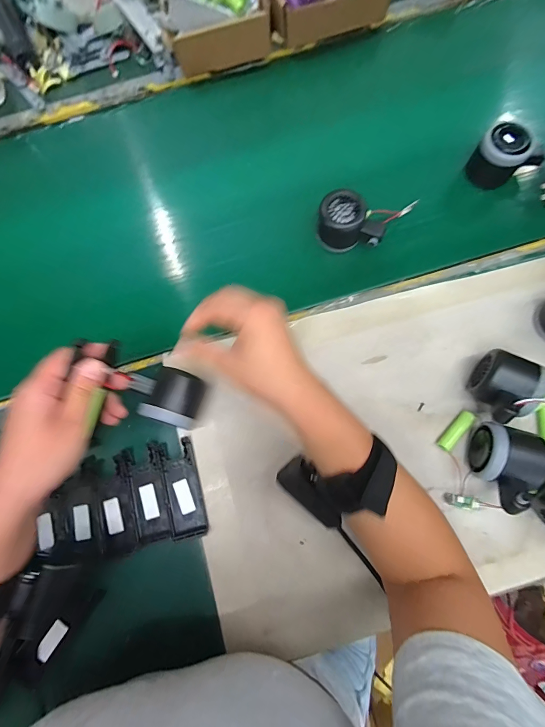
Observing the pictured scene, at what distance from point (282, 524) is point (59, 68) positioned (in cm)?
74.6

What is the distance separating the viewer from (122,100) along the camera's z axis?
53.9cm

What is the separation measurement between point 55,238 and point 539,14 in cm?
84.7

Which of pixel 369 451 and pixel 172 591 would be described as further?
pixel 172 591

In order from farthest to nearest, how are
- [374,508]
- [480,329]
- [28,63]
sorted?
[28,63], [480,329], [374,508]

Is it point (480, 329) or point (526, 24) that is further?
point (526, 24)

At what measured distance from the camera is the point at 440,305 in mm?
419

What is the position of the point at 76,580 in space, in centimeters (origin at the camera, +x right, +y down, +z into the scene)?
(-20.8, 23.0, 37.1)

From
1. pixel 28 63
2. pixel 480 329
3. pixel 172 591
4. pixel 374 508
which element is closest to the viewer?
pixel 374 508

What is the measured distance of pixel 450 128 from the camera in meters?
0.56

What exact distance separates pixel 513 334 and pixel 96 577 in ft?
1.78

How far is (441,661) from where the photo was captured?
20.9 centimetres

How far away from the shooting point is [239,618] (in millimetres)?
356

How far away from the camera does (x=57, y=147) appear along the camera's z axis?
0.55m

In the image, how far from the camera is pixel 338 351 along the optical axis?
40.7cm

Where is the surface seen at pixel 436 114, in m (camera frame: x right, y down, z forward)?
(0.265, -0.401, 0.565)

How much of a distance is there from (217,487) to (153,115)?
0.56m

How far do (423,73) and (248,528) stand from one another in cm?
72.1

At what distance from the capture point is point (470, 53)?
552 millimetres

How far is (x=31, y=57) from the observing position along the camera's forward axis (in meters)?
0.54

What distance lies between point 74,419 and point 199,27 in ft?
1.86

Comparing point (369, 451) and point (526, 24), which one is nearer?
point (369, 451)

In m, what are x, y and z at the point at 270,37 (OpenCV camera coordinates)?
(-0.004, -0.484, 0.521)
